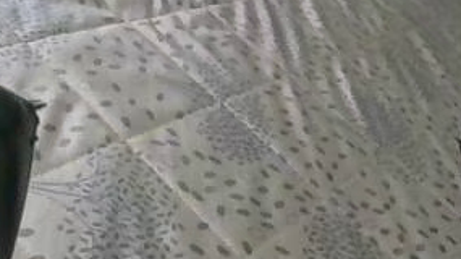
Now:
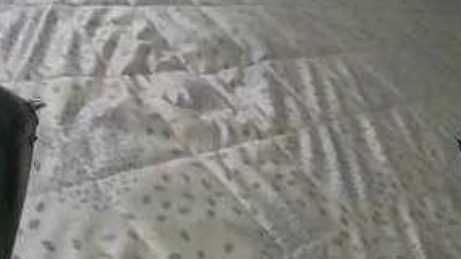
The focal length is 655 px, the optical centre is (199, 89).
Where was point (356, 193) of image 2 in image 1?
[290, 54]
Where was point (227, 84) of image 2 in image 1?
out of view
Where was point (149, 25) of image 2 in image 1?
out of view
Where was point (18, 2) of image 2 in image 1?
out of view
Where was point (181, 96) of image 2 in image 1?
out of view
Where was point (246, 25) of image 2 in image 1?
out of view
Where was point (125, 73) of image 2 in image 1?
out of view
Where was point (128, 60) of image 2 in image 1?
out of view
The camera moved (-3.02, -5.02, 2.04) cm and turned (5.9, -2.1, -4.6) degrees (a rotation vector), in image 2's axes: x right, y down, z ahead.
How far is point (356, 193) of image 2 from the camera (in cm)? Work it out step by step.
In image 1: (290, 54)
Lens distortion: small
Corrected for the turn = (290, 54) rotated by (-5.9, 2.1, 4.6) degrees = (314, 130)
Disparity in y = 130 - 193 = -63 px
Pixels from centre = 130 - 89 = 41 px
Depth = (focal length * move down - pixels from centre * move ahead) / disparity = (655 * (-5.02) - 41 * 2.04) / (-63) = (-3288.1 - 83.64) / (-63) = -3371.74 / (-63) = 53.5 cm
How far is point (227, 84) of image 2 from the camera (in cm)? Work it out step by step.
In image 1: out of view, so can't triangulate
Estimated depth: about 58.1 cm
